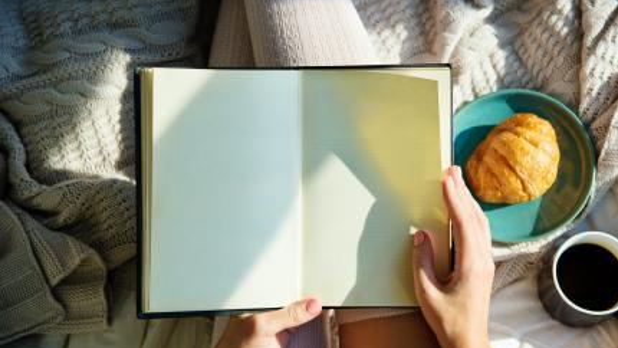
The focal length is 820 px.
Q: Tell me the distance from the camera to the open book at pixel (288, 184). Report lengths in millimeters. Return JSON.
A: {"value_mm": 730}
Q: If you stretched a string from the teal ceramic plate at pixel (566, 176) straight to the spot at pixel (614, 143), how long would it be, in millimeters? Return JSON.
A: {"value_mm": 60}
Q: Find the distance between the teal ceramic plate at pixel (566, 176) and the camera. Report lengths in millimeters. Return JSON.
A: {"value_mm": 890}
